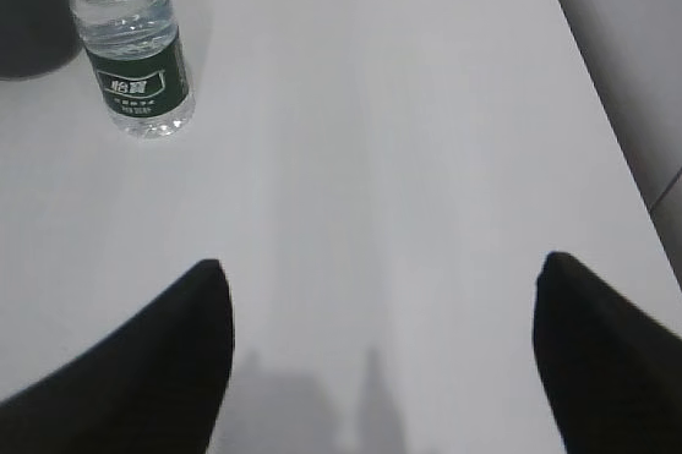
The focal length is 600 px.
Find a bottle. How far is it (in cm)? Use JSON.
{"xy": [120, 3], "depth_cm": 33.7}
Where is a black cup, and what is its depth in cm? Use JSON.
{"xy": [39, 39], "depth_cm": 41.5}
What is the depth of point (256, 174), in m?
0.408
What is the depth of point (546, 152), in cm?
44.0
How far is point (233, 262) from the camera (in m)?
0.363
